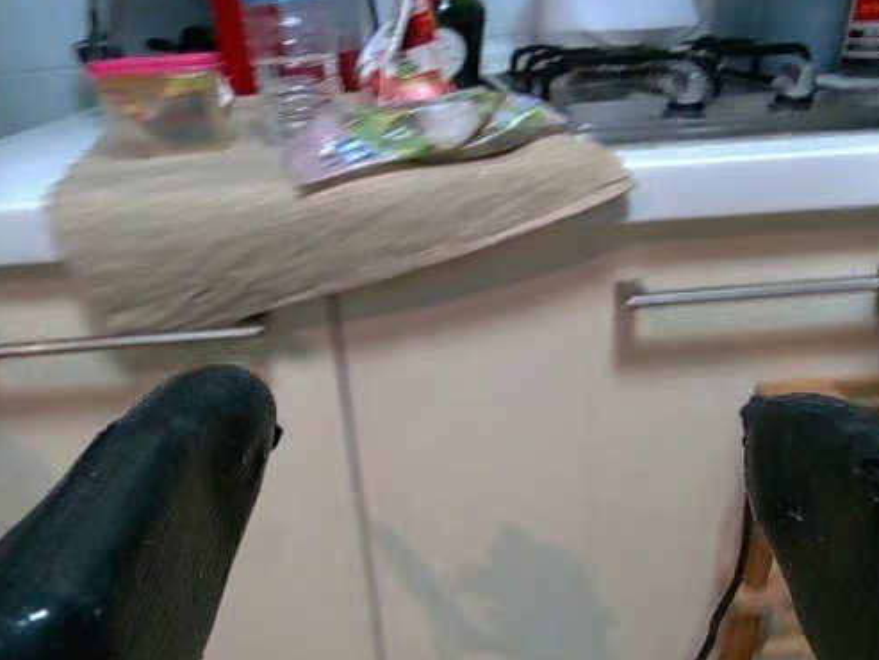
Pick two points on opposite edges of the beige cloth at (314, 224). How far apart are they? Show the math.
Real size ≈ 32.7 cm
Opposite edges: (61, 245), (607, 200)
Size in the image = √((607 - 61)² + (245 - 200)²) = 548 px
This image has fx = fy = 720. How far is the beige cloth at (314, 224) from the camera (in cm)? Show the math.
Distance from the camera = focal length · real size / size in the image = 720 · 32.7 / 548 = 43.0 cm
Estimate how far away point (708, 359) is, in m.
0.483
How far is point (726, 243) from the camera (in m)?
0.453
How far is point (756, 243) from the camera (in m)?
0.454
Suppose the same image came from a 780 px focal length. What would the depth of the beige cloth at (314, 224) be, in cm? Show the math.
Distance from the camera = focal length · real size / size in the image = 780 · 32.7 / 548 = 46.5 cm
